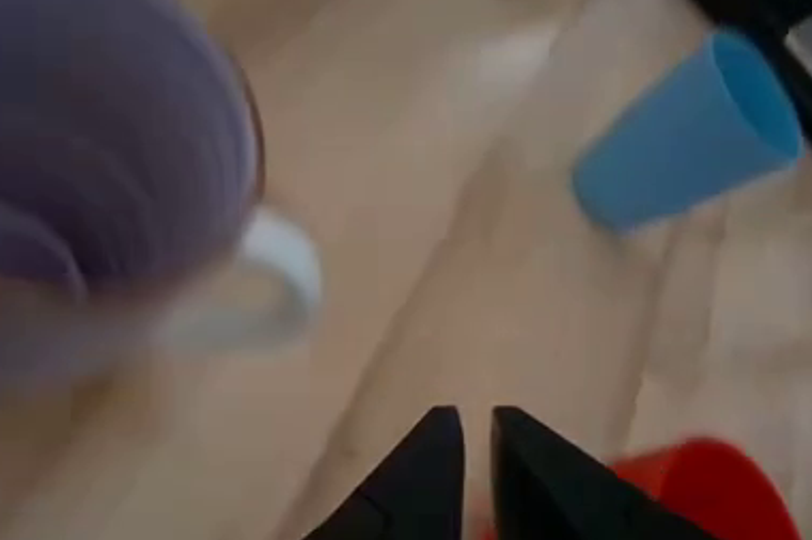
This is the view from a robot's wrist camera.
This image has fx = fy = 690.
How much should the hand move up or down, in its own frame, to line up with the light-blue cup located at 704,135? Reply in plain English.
Move 2.7 cm up.

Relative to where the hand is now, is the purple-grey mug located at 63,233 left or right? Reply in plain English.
Left, I think.

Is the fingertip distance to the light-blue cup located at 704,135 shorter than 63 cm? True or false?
True.

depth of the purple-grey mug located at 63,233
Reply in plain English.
It's roughly 20.3 cm from the lens.

